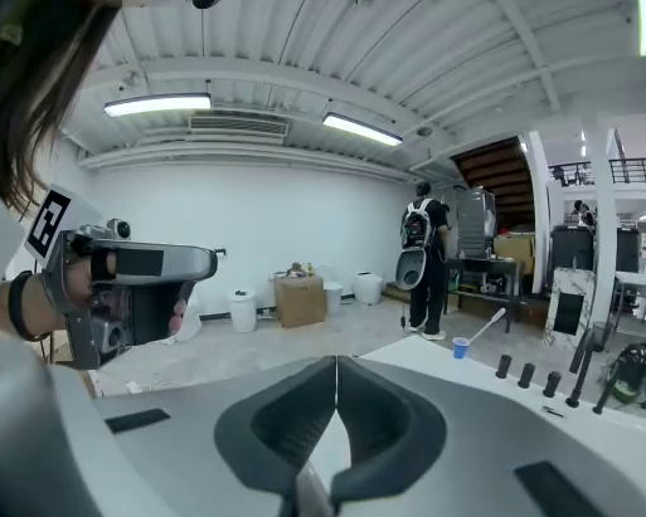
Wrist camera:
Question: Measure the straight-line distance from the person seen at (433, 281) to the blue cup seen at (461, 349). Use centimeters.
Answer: approx. 125.9 cm

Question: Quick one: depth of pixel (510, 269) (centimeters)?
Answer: approx. 158.8 cm

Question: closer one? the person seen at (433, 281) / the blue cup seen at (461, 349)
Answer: the blue cup

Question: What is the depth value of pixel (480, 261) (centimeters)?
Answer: approx. 190.5 cm

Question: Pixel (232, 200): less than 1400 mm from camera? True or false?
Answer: false

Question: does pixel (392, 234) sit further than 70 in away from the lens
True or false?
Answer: true

